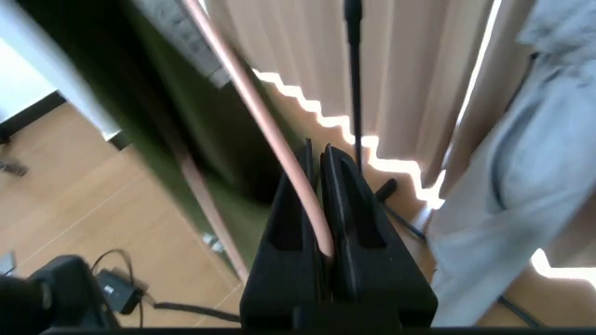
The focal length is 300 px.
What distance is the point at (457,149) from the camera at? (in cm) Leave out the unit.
79.0
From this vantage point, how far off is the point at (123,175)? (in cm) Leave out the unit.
155.8
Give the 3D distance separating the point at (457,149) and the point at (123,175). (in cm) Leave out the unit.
152.0
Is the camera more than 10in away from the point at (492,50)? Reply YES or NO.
YES
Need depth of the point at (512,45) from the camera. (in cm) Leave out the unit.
52.0
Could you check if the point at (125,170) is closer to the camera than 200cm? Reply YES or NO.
YES
